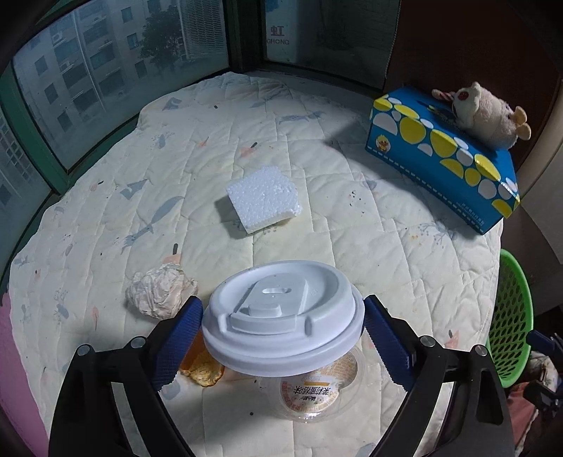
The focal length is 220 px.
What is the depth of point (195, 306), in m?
0.11
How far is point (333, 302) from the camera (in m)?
0.09
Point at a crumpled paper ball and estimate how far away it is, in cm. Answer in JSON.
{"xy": [160, 293], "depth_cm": 13.9}
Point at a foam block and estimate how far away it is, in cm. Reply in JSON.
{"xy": [263, 198], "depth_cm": 20.9}
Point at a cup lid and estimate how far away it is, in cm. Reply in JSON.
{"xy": [282, 317], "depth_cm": 8.8}
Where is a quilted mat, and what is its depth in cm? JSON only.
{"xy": [352, 246], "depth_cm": 20.9}
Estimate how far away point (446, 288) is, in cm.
17.8
